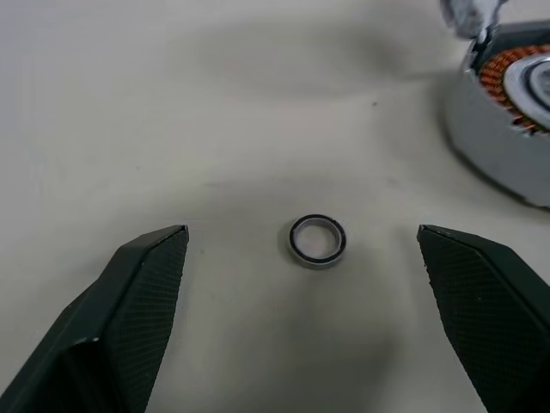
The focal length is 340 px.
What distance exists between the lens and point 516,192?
0.410ft

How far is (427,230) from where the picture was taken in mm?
97

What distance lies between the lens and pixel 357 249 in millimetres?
113

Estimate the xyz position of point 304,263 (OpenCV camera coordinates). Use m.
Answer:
(0.009, 0.018, 0.111)

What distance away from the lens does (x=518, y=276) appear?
0.065 metres

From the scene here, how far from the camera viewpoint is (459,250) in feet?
0.261

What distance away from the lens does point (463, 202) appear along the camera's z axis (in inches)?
4.97

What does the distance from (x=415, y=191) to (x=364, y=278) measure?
0.142ft

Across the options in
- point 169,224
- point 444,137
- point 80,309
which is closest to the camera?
point 80,309

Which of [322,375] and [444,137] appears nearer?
[322,375]

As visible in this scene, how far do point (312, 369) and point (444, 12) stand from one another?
0.129 meters

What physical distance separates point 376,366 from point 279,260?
4.2 centimetres

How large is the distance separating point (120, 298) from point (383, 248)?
0.083m

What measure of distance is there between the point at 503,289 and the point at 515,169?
0.077 metres

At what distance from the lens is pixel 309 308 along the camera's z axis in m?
0.102

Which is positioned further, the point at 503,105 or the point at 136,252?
the point at 503,105

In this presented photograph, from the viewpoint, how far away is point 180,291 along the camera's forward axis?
10.5 cm

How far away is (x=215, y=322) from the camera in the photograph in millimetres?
99

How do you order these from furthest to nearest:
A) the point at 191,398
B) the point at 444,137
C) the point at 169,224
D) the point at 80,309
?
the point at 444,137, the point at 169,224, the point at 191,398, the point at 80,309

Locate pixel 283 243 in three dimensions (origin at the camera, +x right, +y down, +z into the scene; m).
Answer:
(0.003, 0.012, 0.115)

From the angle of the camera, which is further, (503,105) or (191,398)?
(503,105)

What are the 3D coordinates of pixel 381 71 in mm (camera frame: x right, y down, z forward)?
(54, -69, 171)
